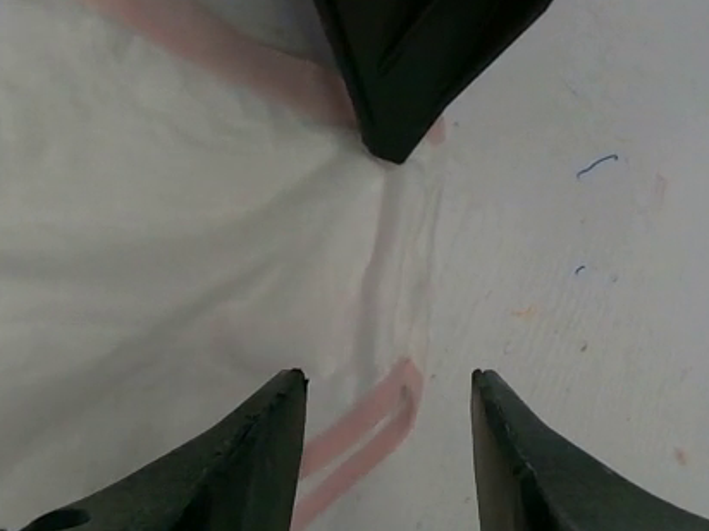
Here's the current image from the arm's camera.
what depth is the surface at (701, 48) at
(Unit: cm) I'd say 29.4 centimeters.
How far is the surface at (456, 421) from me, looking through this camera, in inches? Estimated at 9.3 inches.
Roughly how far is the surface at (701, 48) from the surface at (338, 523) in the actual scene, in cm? I get 25.9 centimeters.
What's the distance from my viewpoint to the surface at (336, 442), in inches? About 8.7 inches from the camera.
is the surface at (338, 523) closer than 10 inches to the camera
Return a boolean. True
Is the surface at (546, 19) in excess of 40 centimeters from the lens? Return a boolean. False
